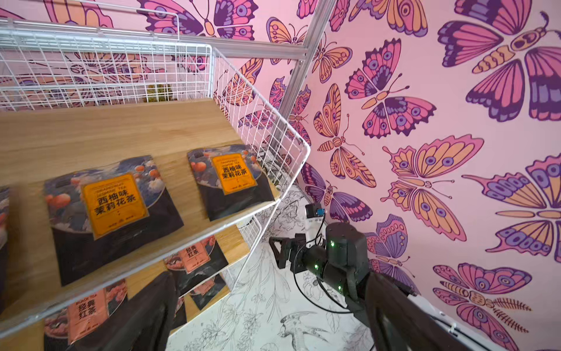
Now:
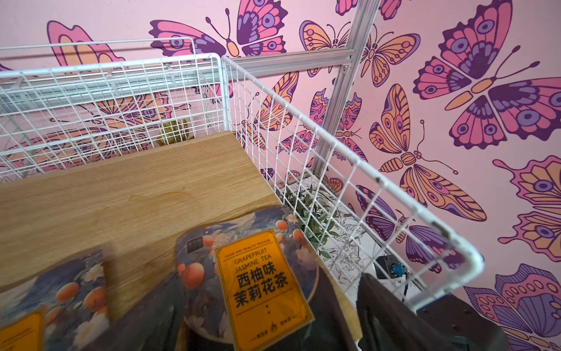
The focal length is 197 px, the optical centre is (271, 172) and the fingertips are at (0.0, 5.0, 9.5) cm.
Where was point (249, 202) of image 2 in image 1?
[226, 141]
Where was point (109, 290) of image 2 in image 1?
[157, 170]
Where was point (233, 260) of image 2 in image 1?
[220, 162]
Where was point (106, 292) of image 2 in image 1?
[157, 171]
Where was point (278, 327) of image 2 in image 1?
[241, 186]
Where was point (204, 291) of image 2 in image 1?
[207, 172]
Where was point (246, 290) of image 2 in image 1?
[227, 173]
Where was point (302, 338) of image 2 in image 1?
[251, 190]
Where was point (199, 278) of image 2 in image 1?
[203, 167]
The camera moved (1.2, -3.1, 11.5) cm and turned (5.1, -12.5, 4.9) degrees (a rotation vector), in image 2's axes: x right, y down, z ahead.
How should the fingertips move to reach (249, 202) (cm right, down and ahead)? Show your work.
Match in image 1: (226, 141)
Lens distortion: small, but non-square pixels can throw off triangulation
Depth ~ 14.2 cm
Right of the camera ~ -1.6 cm
Down from the camera ~ 2.0 cm
Offset = (right, down, depth) - fingertips = (-1.6, 2.0, 14.2) - (0.0, 5.0, 9.5) = (-1.6, -3.0, 4.7) cm
Is that point where the fingertips would close? no
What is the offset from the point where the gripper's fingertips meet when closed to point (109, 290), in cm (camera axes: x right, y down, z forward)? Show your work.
Match in image 1: (157, 170)
Lens distortion: small
With the camera's turn undone = (157, 170) rotated by (-5.1, 12.5, -4.9) degrees = (209, 194)
Shift in x = 209 - 109 = 100 px
Pixels from centre = 209 - 271 = -62 px
Depth = (focal length * move right - pixels from centre * move ahead) / shift = (197 * 1.2 - (-62) * 11.5) / 100 = (236.4 - (-713)) / 100 = 949.4 / 100 = 9.5 cm
Right of the camera ~ -7.8 cm
Down from the camera ~ 5.3 cm
Offset = (right, down, depth) - fingertips = (-7.8, 5.3, 9.5) - (0.0, 5.0, 9.5) = (-7.8, 0.3, 0.0) cm
Is that point where the fingertips would close? no
